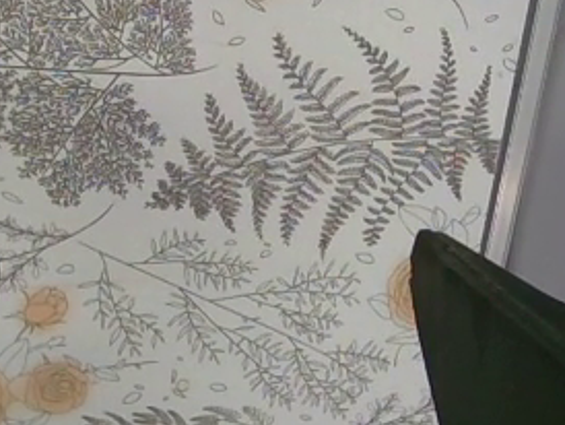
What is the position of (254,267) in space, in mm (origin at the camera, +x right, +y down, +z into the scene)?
(-13, 24, 363)

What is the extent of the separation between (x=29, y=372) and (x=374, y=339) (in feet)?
0.519

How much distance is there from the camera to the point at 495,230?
0.387m

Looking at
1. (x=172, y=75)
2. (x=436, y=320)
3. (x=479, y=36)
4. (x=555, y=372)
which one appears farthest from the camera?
(x=479, y=36)

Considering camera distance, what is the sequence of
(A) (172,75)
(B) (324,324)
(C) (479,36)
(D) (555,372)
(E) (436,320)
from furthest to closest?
(B) (324,324)
(C) (479,36)
(A) (172,75)
(E) (436,320)
(D) (555,372)

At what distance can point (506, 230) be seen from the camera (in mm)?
389

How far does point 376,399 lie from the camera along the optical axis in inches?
15.86

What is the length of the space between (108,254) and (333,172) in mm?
103

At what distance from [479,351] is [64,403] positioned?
285 mm

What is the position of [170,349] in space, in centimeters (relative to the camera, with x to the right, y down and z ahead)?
(-5.1, 6.1, 36.7)

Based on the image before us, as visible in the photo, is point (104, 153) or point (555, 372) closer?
point (555, 372)

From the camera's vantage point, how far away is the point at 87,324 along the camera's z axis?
0.353 meters

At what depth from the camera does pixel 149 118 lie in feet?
1.075

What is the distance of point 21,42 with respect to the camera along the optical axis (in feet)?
0.999

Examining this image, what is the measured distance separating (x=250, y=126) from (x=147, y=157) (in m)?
0.045

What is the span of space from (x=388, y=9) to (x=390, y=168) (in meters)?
0.070

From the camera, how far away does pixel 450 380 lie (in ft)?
0.428

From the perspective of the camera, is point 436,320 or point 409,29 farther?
point 409,29

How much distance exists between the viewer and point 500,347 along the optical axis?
0.109 m

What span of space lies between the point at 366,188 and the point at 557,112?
0.096 metres

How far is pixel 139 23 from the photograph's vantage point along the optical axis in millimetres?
313

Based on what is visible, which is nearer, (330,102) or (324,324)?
(330,102)

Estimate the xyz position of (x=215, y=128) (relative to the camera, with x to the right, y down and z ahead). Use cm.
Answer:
(-2.8, -3.5, 33.6)
